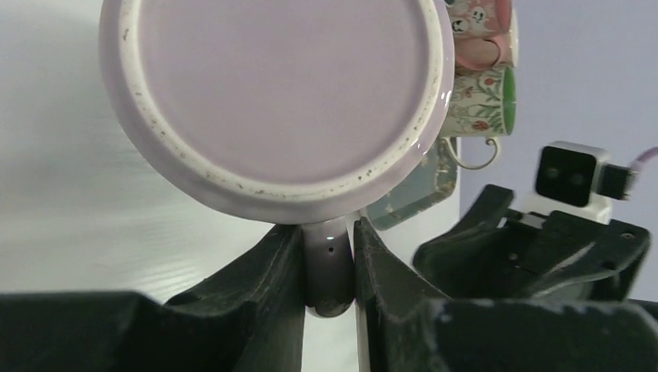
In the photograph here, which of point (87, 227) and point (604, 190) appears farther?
point (604, 190)

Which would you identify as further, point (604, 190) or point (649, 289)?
point (649, 289)

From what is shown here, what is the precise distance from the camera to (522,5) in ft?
2.344

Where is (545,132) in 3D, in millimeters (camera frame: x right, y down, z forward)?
(387, -95, 697)

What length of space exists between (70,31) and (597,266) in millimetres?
310

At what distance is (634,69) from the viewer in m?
0.619

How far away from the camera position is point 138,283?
0.247 m

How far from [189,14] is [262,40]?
20 millimetres

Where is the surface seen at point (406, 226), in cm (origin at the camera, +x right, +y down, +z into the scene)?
(10.9, 5.6, 55.9)

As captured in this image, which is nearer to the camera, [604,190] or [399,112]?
[399,112]

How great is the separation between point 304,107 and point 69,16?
176mm

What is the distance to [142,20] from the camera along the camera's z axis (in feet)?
0.345

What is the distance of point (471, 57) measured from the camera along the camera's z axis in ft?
1.670

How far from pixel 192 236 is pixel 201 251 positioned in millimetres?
13

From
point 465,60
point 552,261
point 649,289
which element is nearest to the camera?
point 552,261

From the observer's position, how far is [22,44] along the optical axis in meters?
0.195

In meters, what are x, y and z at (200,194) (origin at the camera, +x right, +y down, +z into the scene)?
(-0.034, 0.002, 0.107)

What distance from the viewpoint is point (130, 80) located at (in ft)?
0.335

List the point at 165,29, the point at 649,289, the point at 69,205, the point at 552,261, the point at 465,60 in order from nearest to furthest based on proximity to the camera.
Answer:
1. the point at 165,29
2. the point at 69,205
3. the point at 552,261
4. the point at 465,60
5. the point at 649,289

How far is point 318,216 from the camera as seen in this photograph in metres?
0.113

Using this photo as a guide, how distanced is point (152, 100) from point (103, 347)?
0.271ft

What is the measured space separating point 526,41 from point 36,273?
78.1cm

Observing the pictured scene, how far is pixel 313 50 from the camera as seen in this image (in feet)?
0.369
